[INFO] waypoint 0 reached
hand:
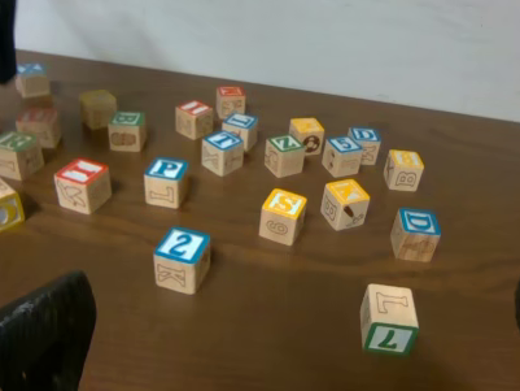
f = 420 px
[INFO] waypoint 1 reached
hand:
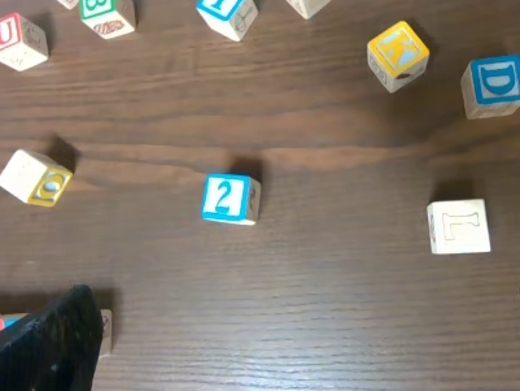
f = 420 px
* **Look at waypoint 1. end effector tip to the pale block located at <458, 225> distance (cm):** 17.6
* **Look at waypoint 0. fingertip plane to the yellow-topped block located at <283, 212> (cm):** 21.2
